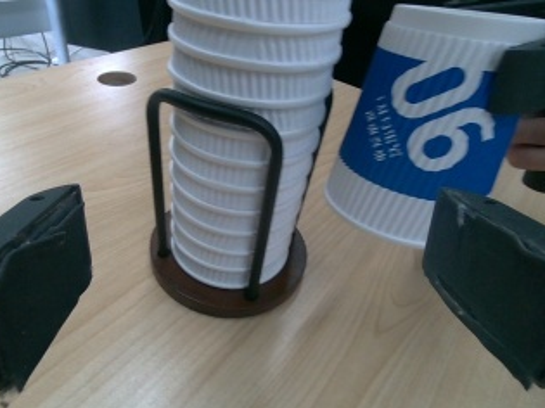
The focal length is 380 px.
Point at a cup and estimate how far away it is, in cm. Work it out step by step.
Pixel: (426, 121)
Opposite edges: (362, 89), (509, 144)
Size in pixels = sqrt((509 - 362)**2 + (144 - 89)**2) = 157 px
True size ~ 6.2 cm
Depth = focal length * true size / size in pixels = 380 * 6.2 / 157 = 15.0 cm
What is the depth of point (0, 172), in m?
0.313
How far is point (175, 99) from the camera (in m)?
0.161
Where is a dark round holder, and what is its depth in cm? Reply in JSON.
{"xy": [217, 299], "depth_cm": 22.1}
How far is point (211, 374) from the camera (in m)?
0.199
